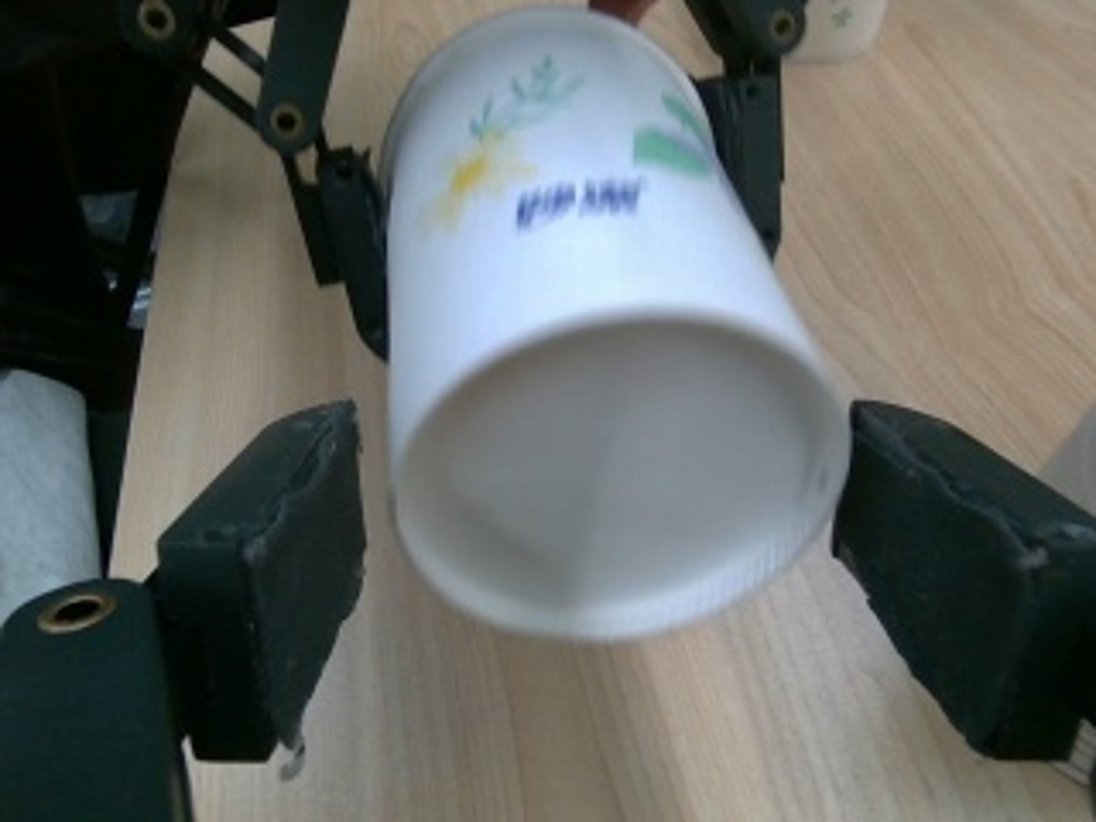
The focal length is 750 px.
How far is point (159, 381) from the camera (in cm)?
27.5
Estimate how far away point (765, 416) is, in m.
0.077
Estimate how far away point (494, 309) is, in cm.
7.1
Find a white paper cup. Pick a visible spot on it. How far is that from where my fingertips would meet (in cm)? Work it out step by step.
Where the fingertips would meet: at (598, 453), depth ≈ 11.2 cm
White paper cup: at (618, 426), depth ≈ 7.7 cm
Forward = object depth - fingertip depth = 7.7 - 11.2 = -3.5 cm
Right of the fingertips ≈ -0.1 cm
Down from the fingertips ≈ -0.5 cm
Straight-line distance = sqrt(forward^2 + right^2 + down^2) = sqrt((-3.5)^2 + (-0.1)^2 + (-0.5)^2) = 3.5 cm
